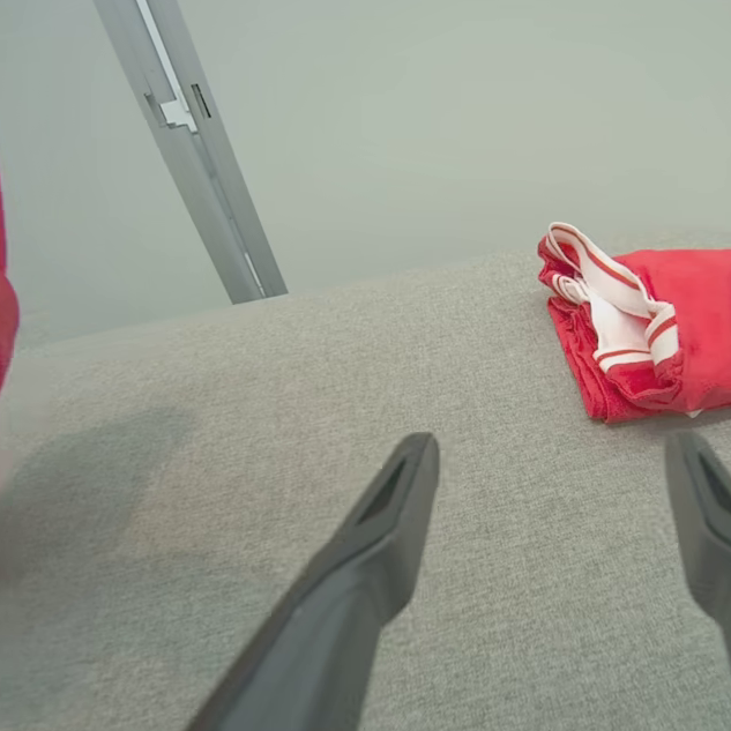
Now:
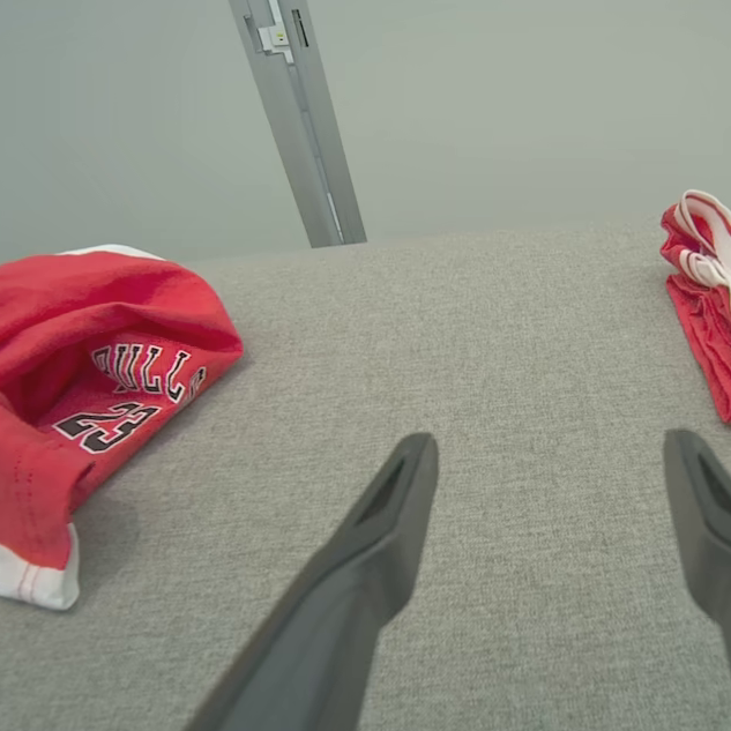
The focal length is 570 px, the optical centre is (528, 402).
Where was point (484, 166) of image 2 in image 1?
[395, 213]
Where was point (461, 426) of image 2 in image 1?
[362, 449]
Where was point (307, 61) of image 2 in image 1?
[211, 130]
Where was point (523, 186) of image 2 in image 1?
[435, 228]
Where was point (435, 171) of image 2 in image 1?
[349, 222]
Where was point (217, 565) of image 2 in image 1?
[142, 596]
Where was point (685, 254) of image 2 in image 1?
[556, 278]
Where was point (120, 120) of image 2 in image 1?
[30, 201]
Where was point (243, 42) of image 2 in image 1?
[146, 118]
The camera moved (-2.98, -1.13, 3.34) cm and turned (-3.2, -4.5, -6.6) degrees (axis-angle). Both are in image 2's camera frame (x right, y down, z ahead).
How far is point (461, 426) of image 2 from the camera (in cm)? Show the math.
Match in image 1: (362, 449)
Lens distortion: small
Without the rotation = (362, 449) rotated by (3.2, 4.5, 6.6) degrees = (407, 400)
Shift in x = 407 − 461 = -54 px
Pixels from centre = 407 − 528 = -121 px
Depth = (focal length × move right − pixels from centre × move ahead) / shift = (570 × (-2.98) − (-121) × 3.34) / (-54) = (-1698.6 − (-404.14)) / (-54) = -1294.46 / (-54) = 24.0 cm
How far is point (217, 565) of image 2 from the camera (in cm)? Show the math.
Match in image 1: (142, 596)
Lens distortion: small
Without the rotation = (142, 596) rotated by (3.2, 4.5, 6.6) degrees = (193, 513)
Shift in y = 513 − 565 = -52 px
Pixels from centre = 513 − 402 = 111 px
Depth = (focal length × move down − pixels from centre × move ahead) / shift = (570 × (-1.13) − 111 × 3.34) / (-52) = (-644.1 − 370.74) / (-52) = -1014.84 / (-52) = 19.5 cm
